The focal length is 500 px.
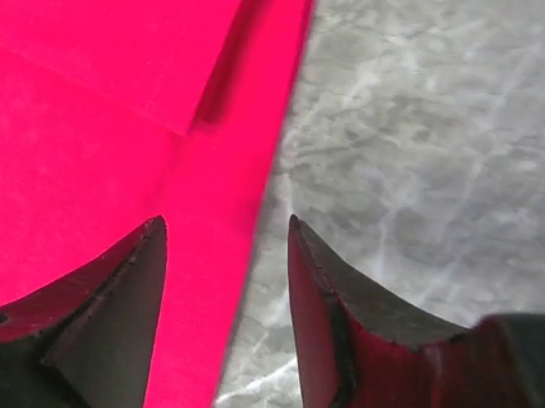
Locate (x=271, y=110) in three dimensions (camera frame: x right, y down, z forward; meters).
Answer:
(0.000, -0.031, 0.166)

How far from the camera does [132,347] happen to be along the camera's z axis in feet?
0.35

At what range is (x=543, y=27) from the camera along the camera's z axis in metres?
0.15

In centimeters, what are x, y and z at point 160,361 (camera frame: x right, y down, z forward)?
(-4.8, 6.7, 21.5)

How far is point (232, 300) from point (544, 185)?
117mm

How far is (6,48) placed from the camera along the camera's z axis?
169mm

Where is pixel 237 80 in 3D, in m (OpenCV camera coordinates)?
(-0.012, -0.041, 0.163)

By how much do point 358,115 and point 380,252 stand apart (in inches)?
2.02

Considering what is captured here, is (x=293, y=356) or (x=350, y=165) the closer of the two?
(x=350, y=165)

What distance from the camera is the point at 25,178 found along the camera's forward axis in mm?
190

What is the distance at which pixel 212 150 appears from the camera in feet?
0.57

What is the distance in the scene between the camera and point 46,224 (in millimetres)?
197

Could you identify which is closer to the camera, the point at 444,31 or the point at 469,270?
the point at 444,31

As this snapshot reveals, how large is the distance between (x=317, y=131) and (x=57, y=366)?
0.403ft

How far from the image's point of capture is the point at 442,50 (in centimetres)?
15.5

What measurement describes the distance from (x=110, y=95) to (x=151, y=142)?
22 millimetres

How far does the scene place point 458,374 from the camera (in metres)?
0.04

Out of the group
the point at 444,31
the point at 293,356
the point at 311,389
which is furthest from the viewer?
the point at 293,356

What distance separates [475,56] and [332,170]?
58 millimetres

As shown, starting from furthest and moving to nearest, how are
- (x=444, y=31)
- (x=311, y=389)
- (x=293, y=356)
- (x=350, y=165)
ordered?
(x=293, y=356), (x=350, y=165), (x=444, y=31), (x=311, y=389)

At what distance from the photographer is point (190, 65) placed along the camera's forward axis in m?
0.16

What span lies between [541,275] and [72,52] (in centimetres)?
18.1

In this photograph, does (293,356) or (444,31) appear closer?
(444,31)
